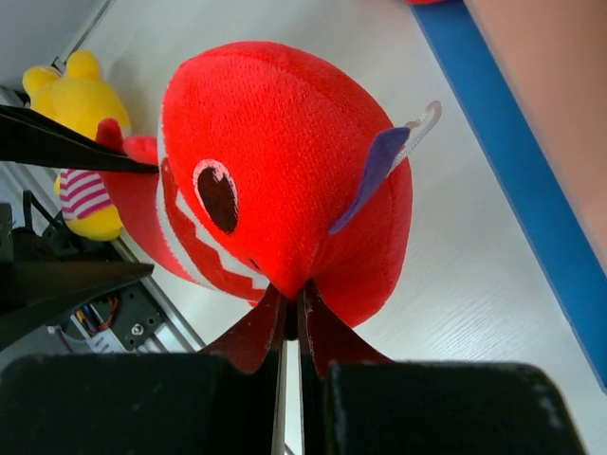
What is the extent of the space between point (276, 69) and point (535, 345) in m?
0.361

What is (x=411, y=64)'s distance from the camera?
0.361 m

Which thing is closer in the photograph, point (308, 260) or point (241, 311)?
point (308, 260)

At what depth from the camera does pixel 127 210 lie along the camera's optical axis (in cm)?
21.3

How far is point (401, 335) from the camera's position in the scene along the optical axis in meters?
0.378

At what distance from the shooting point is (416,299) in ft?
1.219

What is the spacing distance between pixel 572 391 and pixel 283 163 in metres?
0.381

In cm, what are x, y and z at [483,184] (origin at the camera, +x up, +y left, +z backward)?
(4.4, -17.0, -34.9)

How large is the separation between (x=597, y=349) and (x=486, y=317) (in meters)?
0.092

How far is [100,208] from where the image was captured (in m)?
0.381

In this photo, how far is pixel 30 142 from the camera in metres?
0.161

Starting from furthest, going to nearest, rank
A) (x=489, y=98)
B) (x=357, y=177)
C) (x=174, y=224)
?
(x=489, y=98)
(x=174, y=224)
(x=357, y=177)

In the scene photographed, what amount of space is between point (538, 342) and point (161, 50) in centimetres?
51.0

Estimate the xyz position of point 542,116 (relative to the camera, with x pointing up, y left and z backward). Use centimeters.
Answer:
(6.6, -13.7, -21.1)

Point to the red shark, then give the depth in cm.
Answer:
(285, 153), 11.0 cm

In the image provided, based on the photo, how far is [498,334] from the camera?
0.353 meters

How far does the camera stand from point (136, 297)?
17.54 inches

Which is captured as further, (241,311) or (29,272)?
(241,311)
